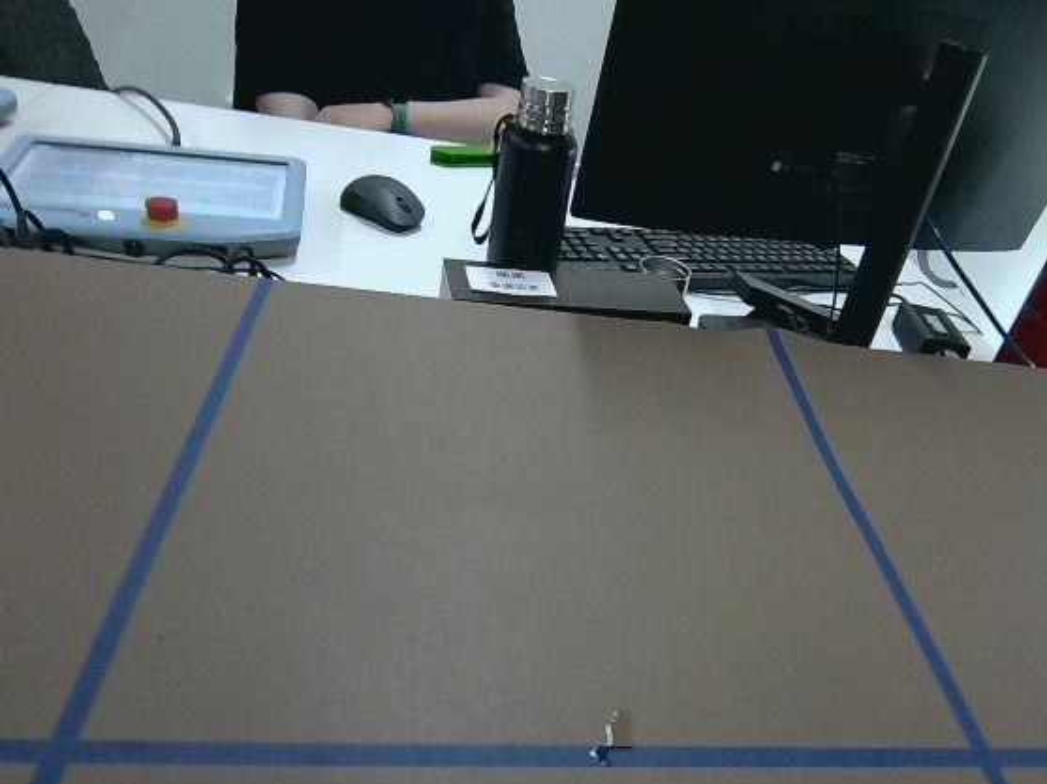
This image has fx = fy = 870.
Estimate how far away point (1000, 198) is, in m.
0.87
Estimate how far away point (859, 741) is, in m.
0.40
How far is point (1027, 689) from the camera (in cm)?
45.1
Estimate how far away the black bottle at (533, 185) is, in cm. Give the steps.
Actual span ~ 16.6 cm
Edges: (524, 267), (545, 78)
Span in the image = sqrt((545 - 524)**2 + (267 - 78)**2) = 190 px
Depth = focal length * actual span / span in the image = 870 * 16.6 / 190 = 76.0 cm
